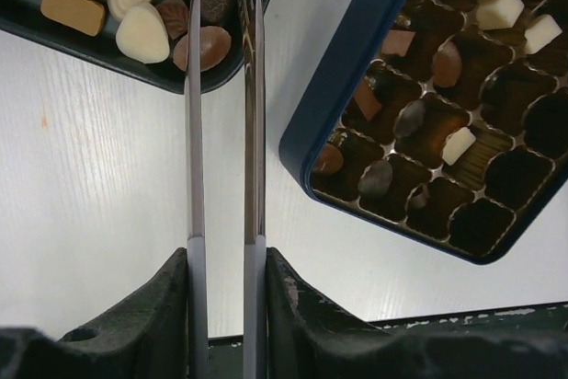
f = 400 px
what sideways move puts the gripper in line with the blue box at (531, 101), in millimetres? From here, 205 millimetres right.
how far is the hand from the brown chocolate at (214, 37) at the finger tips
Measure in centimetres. The fingertips are 14.9 centimetres from the brown chocolate at (214, 37).
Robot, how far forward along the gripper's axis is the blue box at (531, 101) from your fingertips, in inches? 5.5 inches more.
